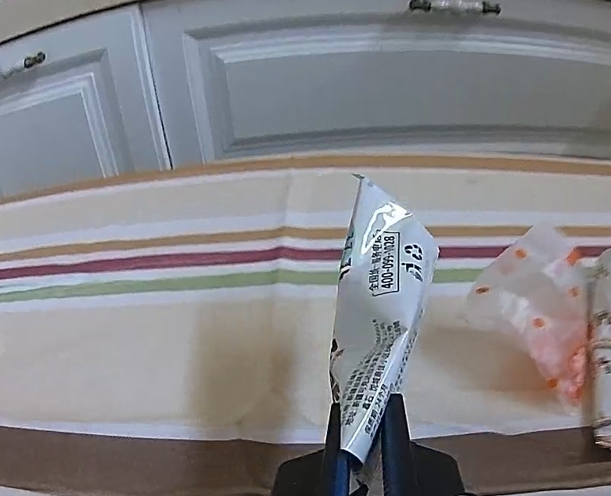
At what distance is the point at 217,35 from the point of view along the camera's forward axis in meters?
0.563

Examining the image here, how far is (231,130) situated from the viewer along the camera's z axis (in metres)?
0.650

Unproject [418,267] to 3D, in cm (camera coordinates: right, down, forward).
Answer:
(3.2, 0.5, 13.4)

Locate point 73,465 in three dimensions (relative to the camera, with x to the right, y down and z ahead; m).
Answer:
(-0.099, 0.086, 0.168)

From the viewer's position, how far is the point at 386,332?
122 mm

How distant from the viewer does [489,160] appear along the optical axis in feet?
1.139

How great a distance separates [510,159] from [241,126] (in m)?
0.400

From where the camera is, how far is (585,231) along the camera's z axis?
0.267 m

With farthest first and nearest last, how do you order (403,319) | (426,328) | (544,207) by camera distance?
(544,207) > (426,328) > (403,319)

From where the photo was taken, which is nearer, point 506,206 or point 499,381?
point 499,381

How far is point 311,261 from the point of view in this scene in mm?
261

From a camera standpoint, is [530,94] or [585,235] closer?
[585,235]

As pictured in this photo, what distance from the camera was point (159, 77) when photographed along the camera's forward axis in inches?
23.30

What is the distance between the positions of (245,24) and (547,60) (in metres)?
0.415

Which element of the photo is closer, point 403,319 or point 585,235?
point 403,319

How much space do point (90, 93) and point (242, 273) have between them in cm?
47.2

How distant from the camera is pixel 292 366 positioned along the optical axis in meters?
0.203

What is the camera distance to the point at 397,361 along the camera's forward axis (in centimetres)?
11.6

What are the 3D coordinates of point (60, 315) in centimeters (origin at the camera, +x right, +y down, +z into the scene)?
(-13.9, 3.4, 24.3)

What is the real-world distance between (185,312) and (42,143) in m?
0.530

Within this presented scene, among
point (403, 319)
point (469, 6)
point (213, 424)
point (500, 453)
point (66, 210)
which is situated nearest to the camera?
point (403, 319)

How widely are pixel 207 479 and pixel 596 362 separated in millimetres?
168

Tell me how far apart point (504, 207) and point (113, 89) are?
1.704ft
